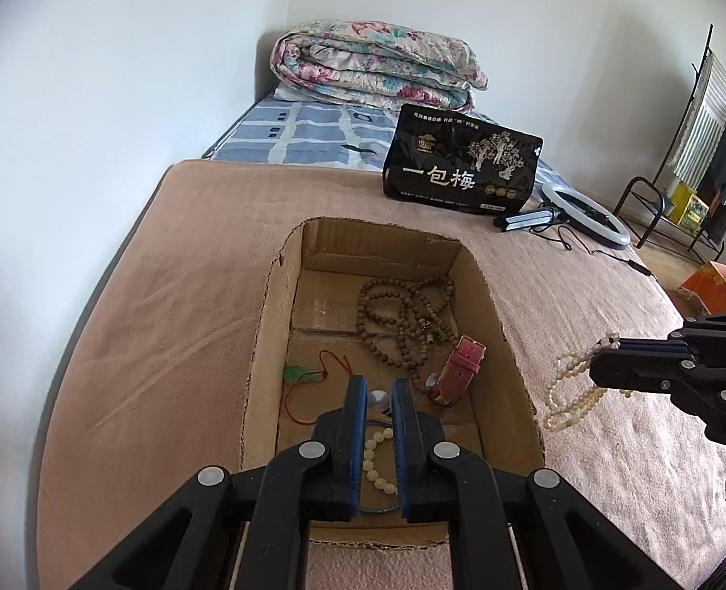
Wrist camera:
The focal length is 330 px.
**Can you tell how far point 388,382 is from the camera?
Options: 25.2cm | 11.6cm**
25.2cm

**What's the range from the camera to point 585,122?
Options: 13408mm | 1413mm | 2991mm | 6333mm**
1413mm

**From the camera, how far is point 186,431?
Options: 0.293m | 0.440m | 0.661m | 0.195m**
0.195m

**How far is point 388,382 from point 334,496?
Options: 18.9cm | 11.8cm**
18.9cm

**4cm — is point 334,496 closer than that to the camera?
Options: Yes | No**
No

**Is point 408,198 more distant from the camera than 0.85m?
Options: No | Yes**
No

